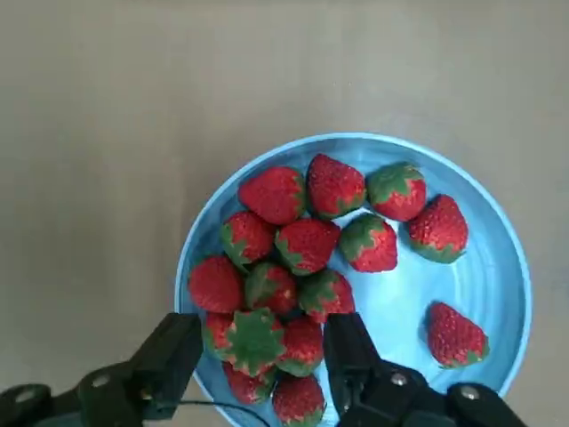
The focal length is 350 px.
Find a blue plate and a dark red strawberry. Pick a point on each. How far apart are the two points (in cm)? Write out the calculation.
Blue plate: pixel (498, 267), depth ≈ 19.2 cm
Dark red strawberry: pixel (301, 258), depth ≈ 18.3 cm
Difference across the image ≈ 11.1 cm
Depth difference = 19.2 - 18.3 = 0.9 cm
Total distance = √(difference across the image² + depth difference²) = √(11.1² + 0.9²) = 11.1 cm
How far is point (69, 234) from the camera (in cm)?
22.5
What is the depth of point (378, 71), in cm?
19.8
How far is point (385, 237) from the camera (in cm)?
17.9
